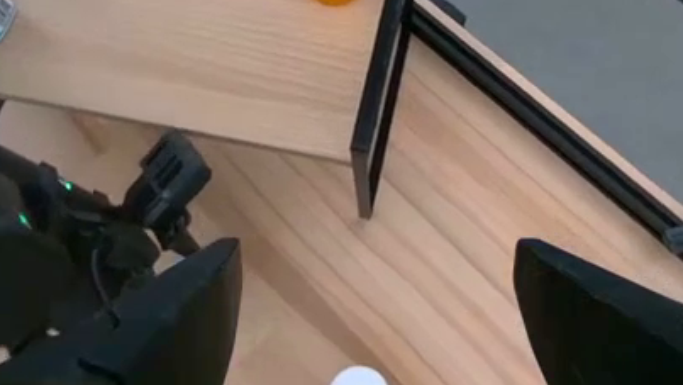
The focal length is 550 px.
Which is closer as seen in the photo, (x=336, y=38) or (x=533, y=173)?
(x=336, y=38)

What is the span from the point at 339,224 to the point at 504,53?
3.746 ft

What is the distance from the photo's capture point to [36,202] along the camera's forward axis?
0.308 metres

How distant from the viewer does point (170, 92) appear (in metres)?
0.389

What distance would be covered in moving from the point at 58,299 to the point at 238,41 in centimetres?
21.6

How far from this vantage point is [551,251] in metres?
0.098

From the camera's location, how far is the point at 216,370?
0.090 metres

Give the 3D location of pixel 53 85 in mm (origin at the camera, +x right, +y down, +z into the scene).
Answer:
(-212, -79, 395)

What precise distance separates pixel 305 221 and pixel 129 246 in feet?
0.687

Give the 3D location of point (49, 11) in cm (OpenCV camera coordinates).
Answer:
(-22.6, -14.1, 41.4)

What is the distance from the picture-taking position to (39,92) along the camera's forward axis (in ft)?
1.294

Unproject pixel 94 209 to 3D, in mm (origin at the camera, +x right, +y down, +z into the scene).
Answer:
(-155, 10, 341)

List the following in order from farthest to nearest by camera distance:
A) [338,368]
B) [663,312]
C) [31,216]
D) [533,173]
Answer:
[533,173], [338,368], [31,216], [663,312]

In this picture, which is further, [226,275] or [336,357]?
[336,357]

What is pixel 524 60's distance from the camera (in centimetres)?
147.4

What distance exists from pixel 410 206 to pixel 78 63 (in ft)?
0.987

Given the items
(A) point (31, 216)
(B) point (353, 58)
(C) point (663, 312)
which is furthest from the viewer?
(B) point (353, 58)

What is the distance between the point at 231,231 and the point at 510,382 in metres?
0.274

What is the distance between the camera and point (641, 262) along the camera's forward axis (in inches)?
19.09

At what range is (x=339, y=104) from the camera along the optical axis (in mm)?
380

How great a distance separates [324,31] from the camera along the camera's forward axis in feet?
1.302

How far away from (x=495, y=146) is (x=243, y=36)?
0.260 meters

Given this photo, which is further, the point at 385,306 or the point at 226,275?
the point at 385,306
